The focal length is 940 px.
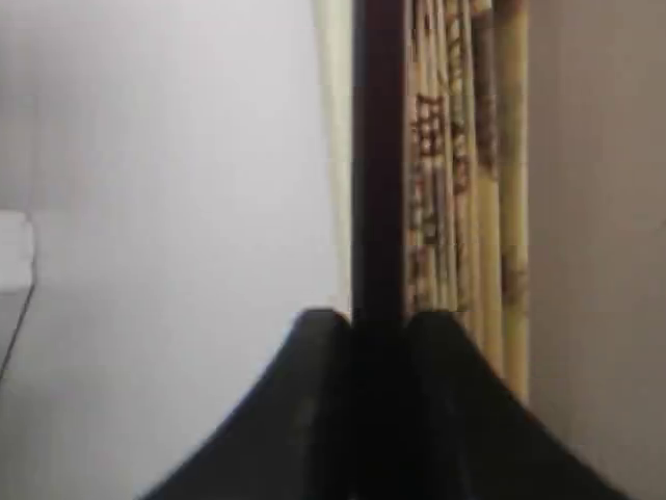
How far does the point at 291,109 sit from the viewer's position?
0.824ft

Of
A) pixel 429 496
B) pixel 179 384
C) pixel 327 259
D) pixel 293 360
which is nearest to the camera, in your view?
pixel 429 496

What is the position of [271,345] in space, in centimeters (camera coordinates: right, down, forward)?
(-1.7, 2.7, 27.0)

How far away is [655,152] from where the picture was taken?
0.435 ft

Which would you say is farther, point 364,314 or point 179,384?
point 179,384

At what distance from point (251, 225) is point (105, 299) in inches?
7.09

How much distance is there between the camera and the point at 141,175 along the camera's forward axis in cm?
37.8

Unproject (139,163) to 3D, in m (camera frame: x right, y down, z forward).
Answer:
(-0.077, -0.035, 0.380)

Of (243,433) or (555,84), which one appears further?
(555,84)

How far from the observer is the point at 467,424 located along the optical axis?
87 mm

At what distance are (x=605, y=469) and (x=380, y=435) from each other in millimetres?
61

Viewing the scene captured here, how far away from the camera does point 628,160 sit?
0.451 feet

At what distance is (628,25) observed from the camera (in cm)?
13.6

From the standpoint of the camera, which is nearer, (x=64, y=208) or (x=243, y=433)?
(x=243, y=433)

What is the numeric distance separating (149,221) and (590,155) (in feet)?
0.827

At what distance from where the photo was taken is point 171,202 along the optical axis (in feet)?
1.136

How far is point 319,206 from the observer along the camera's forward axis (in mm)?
239

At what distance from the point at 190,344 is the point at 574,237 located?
205 mm

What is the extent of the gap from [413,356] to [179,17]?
256 mm

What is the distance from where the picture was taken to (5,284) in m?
0.584

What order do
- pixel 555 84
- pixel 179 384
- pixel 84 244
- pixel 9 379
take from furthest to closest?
pixel 9 379 > pixel 84 244 > pixel 179 384 > pixel 555 84

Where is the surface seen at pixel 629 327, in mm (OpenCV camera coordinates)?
(44, 12, 141)

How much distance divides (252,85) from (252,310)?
0.066m
